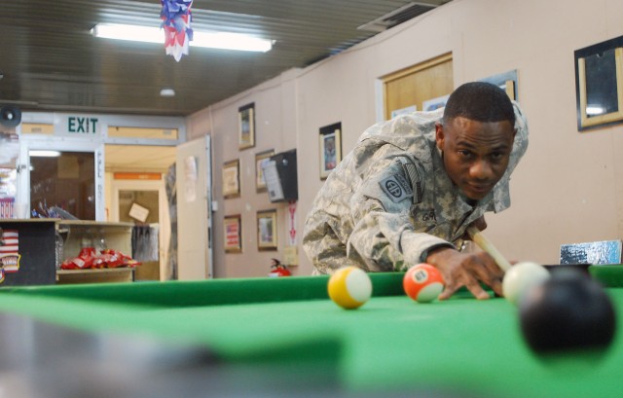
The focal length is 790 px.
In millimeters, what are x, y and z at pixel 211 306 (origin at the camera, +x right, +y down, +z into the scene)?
(-232, 249, 1828)

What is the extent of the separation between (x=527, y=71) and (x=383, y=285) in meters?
3.75

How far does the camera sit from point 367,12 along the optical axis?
6676 millimetres

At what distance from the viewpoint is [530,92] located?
5.43 meters

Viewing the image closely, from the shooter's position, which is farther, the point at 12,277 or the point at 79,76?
the point at 79,76

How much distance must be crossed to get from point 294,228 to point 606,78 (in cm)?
445

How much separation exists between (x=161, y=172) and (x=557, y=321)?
598 inches

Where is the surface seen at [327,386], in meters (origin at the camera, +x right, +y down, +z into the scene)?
(0.01, 0.15, 0.62)

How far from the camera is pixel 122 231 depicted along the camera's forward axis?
7.86 metres

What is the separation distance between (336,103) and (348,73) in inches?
13.7

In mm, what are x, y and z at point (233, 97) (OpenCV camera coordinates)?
(-1014, -1310, 10156)

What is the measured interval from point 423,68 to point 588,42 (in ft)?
6.34

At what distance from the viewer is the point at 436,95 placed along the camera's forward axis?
6562 millimetres

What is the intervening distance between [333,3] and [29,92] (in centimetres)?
474

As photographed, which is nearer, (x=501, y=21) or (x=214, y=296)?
(x=214, y=296)

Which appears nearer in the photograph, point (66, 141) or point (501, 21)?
point (501, 21)

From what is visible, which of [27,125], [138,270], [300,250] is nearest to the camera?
[300,250]

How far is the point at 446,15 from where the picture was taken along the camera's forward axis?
6355 mm

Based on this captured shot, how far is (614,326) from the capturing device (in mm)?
695

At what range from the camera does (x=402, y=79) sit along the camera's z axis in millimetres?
7039

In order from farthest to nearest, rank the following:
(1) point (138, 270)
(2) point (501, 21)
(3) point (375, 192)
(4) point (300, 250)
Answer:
(1) point (138, 270), (4) point (300, 250), (2) point (501, 21), (3) point (375, 192)

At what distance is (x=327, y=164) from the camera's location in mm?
8023

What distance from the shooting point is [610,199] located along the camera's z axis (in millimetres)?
4809
